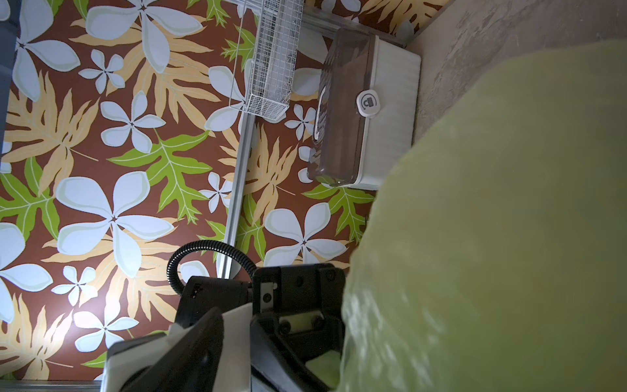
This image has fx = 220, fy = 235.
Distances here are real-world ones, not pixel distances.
the spot at (341, 21) distance from the spot at (250, 320) = 730 millimeters.
the spot at (102, 111) distance from the spot at (199, 204) = 309 millimeters.
the spot at (99, 220) distance from the spot at (178, 228) = 185 millimeters.
closest to lens, the spot at (102, 111) or the spot at (250, 320) = The spot at (250, 320).
